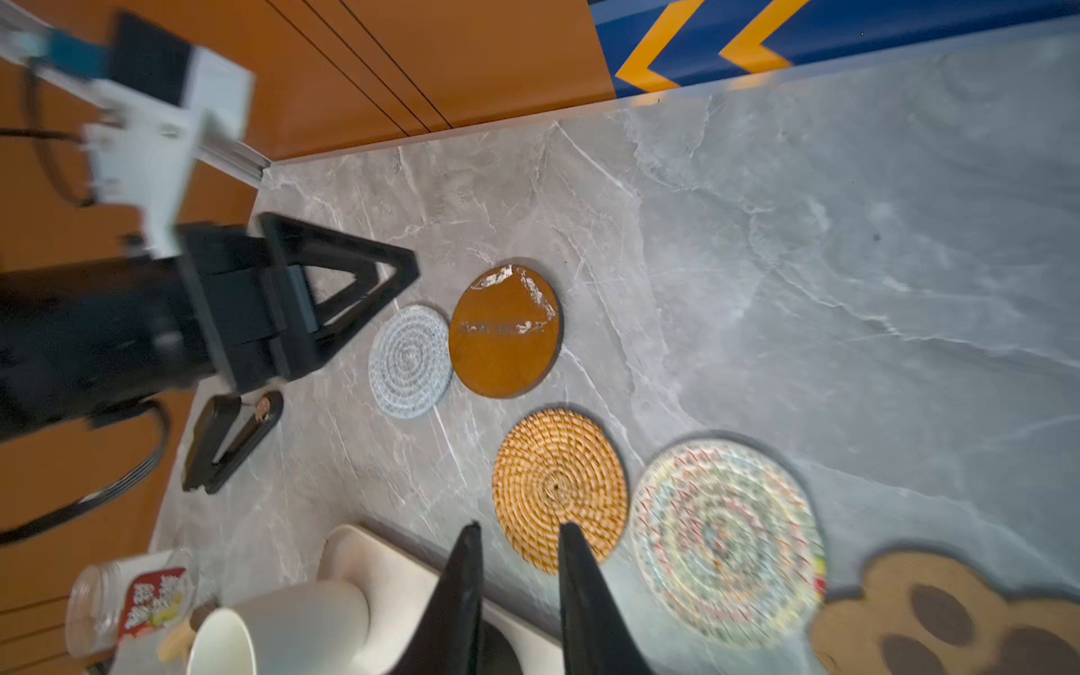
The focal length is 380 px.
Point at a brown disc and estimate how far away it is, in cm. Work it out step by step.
Position in the image: (508, 315)
Endpoints: (505, 265), (505, 397)
Size in pixels = 397 − 265 = 132 px
Physical size ≈ 10.8 cm
Depth = focal length × physical size / size in pixels = 380 × 10.8 / 132 = 31.1 cm
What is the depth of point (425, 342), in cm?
36.7
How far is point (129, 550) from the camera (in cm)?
54.0
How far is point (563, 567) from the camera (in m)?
0.083
